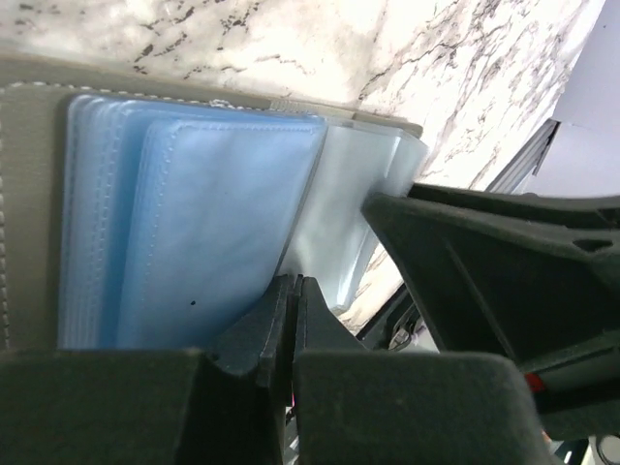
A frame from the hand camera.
- Depth to the point at x=590, y=83, please.
- 46.6 cm
- Say the depth of the point at x=287, y=261.
- 14.0 cm
- Along the viewing direction, how far away is the point at x=422, y=43?
- 14.8 cm
